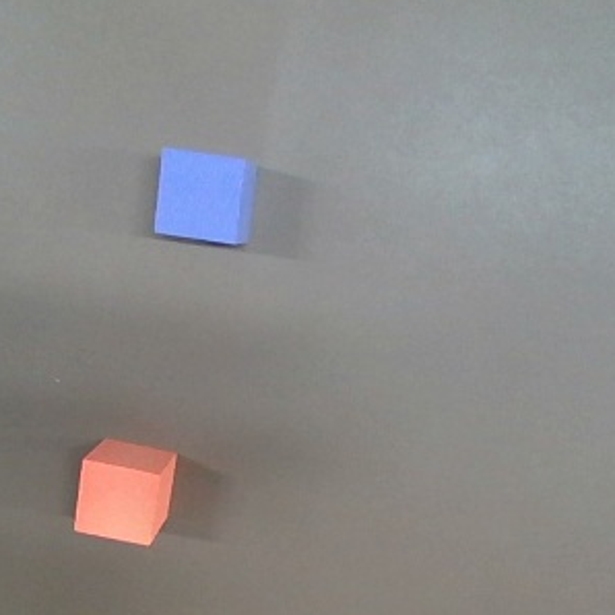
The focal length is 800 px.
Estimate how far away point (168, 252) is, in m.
0.64
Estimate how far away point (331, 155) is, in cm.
61.0
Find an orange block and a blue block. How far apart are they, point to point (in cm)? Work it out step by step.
Orange block: at (128, 477), depth: about 61.0 cm
Blue block: at (207, 190), depth: about 56.6 cm
Offset across the image: about 21.8 cm
Depth offset = 61.0 - 56.6 = 4.4 cm
Straight-line distance = sqrt(offset across the image^2 + depth offset^2) = sqrt(21.8^2 + 4.4^2) = 22.2 cm
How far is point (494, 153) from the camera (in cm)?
60.0
